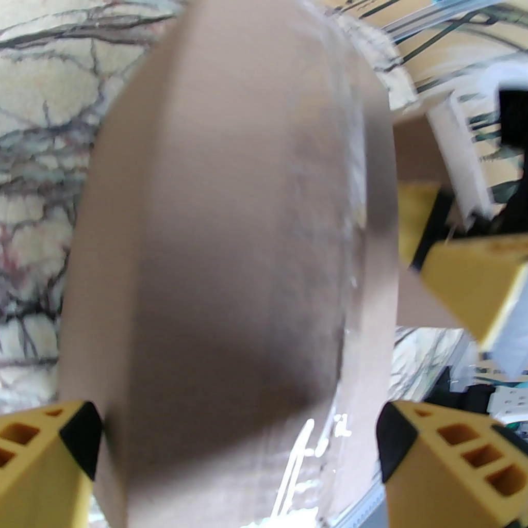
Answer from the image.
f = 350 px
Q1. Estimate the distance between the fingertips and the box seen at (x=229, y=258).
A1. I estimate 4.5 cm.

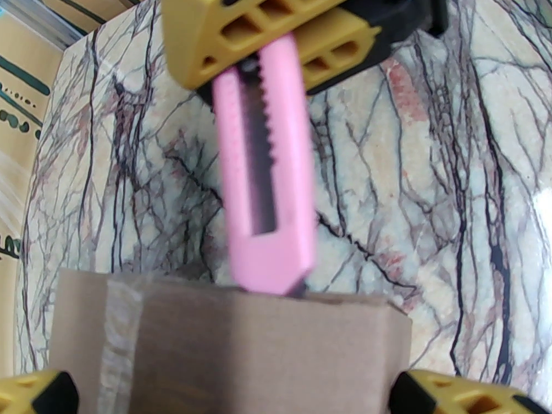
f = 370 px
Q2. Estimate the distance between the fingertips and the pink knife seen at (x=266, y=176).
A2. I estimate 5.9 cm.

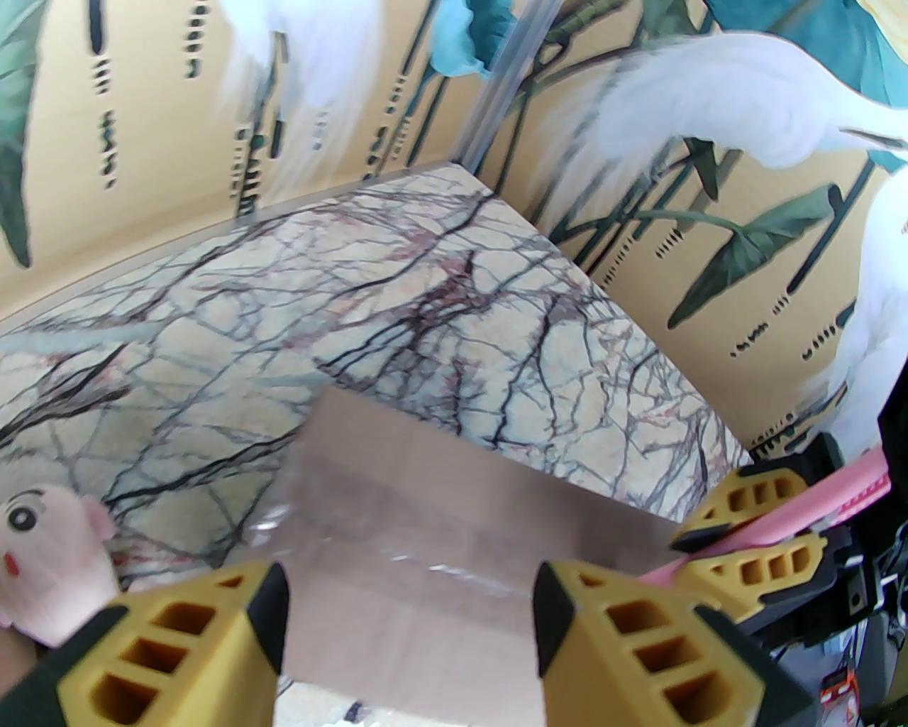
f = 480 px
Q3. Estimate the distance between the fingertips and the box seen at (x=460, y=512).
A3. I estimate 11.6 cm.

